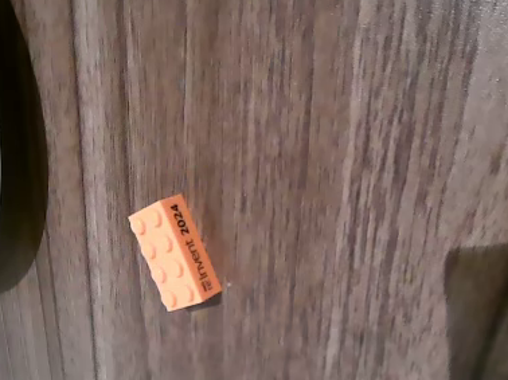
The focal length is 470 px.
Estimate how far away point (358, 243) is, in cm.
12.3
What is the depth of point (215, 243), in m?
0.154
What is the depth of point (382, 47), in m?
0.107
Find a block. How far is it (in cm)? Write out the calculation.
Location: (163, 226)
Opposite edges: (153, 203), (195, 303)
Apparent size = √((195 - 153)² + (303 - 203)²) = 108 px
Physical size ≈ 3.6 cm
Depth = focal length · physical size / apparent size = 470 · 3.6 / 108 = 15.7 cm
